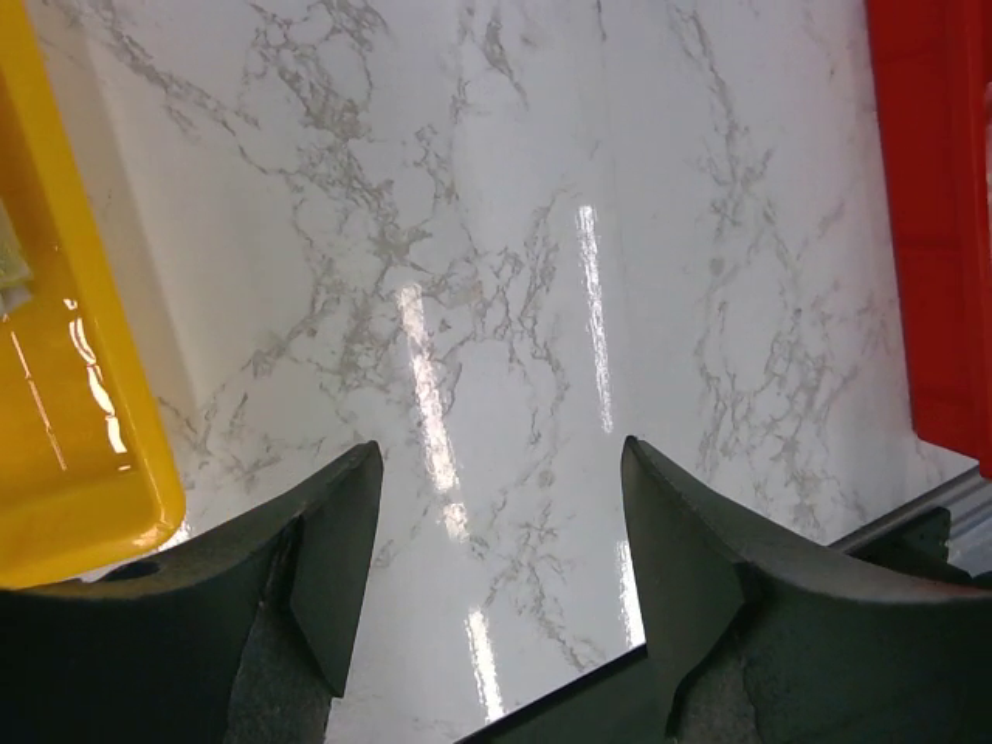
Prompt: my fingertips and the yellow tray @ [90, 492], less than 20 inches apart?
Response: yep

